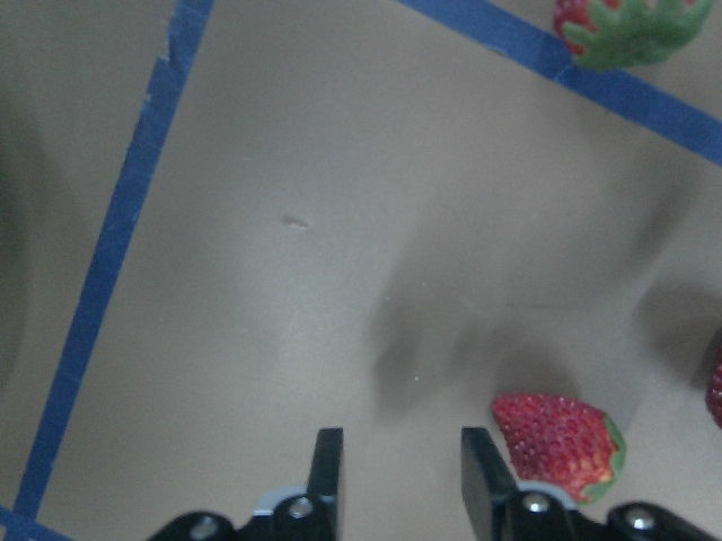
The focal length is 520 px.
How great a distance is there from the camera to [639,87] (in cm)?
13.7

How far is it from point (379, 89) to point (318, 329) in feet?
0.245

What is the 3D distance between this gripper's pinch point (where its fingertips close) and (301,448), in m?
0.039

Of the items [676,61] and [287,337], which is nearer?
[676,61]

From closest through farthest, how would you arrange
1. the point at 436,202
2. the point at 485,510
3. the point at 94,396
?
the point at 485,510 → the point at 436,202 → the point at 94,396

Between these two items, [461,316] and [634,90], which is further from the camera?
[461,316]

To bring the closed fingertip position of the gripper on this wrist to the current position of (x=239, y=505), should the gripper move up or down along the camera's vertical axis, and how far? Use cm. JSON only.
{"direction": "down", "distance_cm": 2.7}

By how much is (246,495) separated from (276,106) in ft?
0.444

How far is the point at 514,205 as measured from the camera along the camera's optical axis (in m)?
0.149

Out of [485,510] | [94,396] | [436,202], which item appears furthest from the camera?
[94,396]

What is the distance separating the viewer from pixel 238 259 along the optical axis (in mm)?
162

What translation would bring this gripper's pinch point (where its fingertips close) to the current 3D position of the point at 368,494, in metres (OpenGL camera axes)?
(-0.010, -0.020, -0.023)

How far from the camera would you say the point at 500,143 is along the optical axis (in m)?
0.145

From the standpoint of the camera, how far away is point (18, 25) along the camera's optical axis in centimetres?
14.7

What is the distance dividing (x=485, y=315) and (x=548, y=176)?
0.146 feet

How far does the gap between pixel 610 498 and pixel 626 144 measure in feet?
0.382

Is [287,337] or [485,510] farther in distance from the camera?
[287,337]

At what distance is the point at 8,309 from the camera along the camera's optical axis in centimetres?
17.5

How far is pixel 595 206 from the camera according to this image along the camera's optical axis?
147 millimetres

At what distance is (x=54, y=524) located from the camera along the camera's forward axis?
0.202 m

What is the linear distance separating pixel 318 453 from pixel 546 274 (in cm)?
8.3

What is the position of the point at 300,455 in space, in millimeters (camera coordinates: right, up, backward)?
(-21, -64, -182)

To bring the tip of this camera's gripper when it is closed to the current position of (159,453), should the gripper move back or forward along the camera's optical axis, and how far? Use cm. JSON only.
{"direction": "forward", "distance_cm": 2.7}

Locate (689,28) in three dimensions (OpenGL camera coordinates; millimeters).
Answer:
(71, 53, -113)

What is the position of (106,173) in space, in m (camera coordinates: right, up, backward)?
(-0.077, 0.030, -0.158)

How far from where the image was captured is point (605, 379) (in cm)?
16.3

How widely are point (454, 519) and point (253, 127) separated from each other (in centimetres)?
14.7
